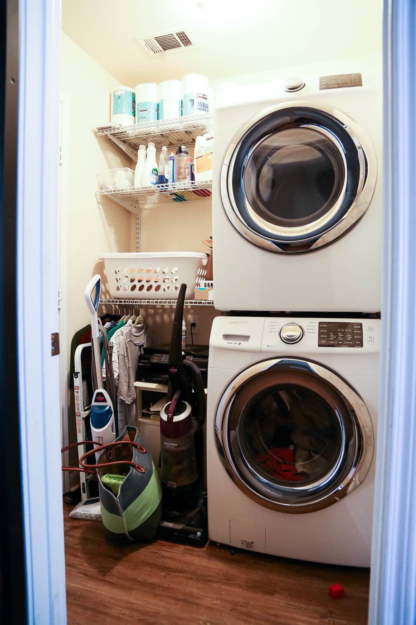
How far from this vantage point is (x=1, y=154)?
0.71 m

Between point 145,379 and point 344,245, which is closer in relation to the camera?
point 344,245

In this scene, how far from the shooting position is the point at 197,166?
2178 mm

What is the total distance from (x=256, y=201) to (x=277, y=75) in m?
1.43

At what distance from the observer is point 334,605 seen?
50.2 inches

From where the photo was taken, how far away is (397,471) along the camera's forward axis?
71cm

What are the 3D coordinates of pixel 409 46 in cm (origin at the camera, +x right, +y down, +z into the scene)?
(37, -49, 70)

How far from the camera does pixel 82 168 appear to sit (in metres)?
2.28

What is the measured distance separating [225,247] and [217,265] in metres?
0.08

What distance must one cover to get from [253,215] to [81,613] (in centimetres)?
153

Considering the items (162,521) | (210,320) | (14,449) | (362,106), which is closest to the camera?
(14,449)

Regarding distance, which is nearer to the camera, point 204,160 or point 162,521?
point 162,521

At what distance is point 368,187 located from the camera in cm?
136

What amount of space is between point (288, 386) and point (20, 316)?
3.32 ft

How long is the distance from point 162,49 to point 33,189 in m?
2.00

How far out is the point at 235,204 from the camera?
153 centimetres

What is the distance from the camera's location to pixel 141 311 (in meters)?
2.64

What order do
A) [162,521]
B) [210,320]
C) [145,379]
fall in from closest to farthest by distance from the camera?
[162,521] → [145,379] → [210,320]

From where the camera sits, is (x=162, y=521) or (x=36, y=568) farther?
(x=162, y=521)

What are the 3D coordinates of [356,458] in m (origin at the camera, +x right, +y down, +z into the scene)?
(0.52, 0.51, 1.33)

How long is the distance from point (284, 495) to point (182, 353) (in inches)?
29.0

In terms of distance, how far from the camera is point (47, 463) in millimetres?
797

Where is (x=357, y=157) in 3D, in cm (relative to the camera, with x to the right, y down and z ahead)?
(54, -56, 136)
